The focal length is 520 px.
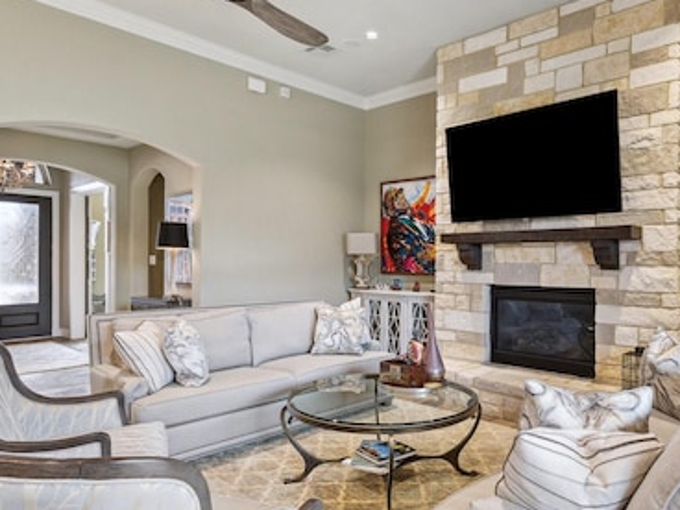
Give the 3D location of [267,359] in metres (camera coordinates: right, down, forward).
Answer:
(-0.55, 0.82, 4.11)

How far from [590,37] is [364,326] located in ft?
9.51

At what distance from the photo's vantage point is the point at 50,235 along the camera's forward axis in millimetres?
8528

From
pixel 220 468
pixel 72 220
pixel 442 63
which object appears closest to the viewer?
pixel 220 468

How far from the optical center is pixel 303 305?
4547 mm

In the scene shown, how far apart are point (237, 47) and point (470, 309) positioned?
328 centimetres

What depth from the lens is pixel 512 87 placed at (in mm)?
4299

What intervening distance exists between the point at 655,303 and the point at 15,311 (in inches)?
335

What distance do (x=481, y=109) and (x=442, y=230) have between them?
1146 mm

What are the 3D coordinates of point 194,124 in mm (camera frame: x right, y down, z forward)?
(-1301, -1196, 4908)

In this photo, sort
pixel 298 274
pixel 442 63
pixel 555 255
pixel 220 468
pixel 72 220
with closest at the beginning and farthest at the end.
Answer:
1. pixel 220 468
2. pixel 555 255
3. pixel 442 63
4. pixel 298 274
5. pixel 72 220

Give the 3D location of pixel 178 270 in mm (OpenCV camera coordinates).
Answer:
(-1998, 200, 6770)

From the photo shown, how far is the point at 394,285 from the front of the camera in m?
5.81

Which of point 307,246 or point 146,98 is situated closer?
point 146,98

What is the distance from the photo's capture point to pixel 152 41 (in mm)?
4653

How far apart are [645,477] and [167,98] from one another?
4.61 metres

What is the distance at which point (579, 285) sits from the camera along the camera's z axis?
388cm

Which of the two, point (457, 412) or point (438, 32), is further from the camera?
point (438, 32)

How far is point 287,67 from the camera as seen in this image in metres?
5.46

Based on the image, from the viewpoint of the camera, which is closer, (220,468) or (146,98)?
(220,468)

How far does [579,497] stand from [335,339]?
3.09m

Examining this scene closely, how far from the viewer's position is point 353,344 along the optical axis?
14.0 ft

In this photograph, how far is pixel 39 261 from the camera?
845 cm
